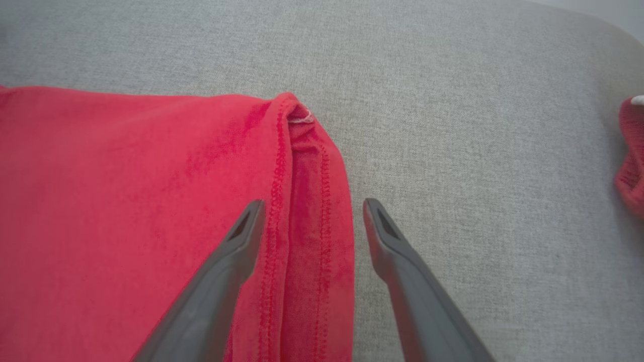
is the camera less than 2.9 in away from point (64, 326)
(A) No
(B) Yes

A

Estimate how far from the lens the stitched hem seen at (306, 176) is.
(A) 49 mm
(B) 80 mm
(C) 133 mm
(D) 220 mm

C

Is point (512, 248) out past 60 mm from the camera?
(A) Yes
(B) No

A

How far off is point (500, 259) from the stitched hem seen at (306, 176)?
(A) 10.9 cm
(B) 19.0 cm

A

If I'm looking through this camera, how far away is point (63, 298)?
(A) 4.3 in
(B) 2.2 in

A

